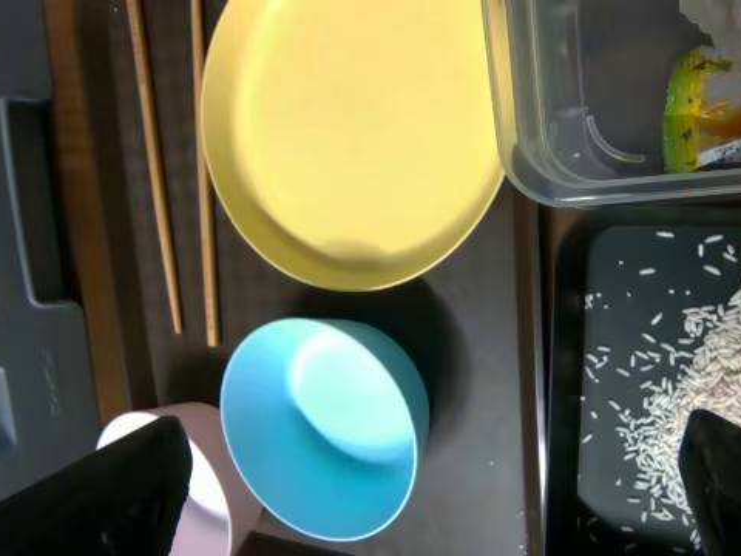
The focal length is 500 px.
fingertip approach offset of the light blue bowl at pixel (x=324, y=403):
0.175 meters
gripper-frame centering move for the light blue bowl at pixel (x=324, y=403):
left 0.062 meters, then down 0.128 meters
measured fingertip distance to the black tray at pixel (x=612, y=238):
0.171 meters
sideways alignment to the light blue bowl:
left 0.062 meters
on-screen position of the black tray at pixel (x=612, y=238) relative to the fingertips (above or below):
above
